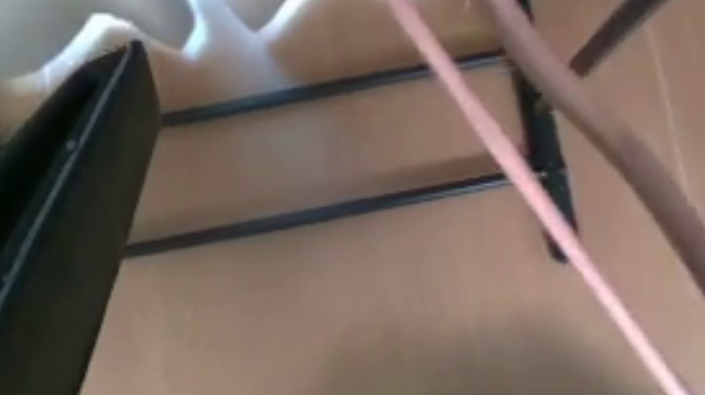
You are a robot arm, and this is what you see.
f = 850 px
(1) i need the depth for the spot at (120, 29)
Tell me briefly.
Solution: The camera is separated from the spot at (120, 29) by 116.0 centimeters.
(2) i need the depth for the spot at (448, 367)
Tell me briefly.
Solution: The camera is separated from the spot at (448, 367) by 111.4 centimeters.
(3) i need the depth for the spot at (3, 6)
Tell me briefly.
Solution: The camera is separated from the spot at (3, 6) by 97.8 centimeters.
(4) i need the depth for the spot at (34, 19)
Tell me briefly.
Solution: The camera is separated from the spot at (34, 19) by 105.2 centimeters.
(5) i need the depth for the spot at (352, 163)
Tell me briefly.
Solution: The camera is separated from the spot at (352, 163) by 113.8 centimeters.
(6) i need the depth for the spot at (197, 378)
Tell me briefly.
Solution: The camera is separated from the spot at (197, 378) by 113.9 centimeters.
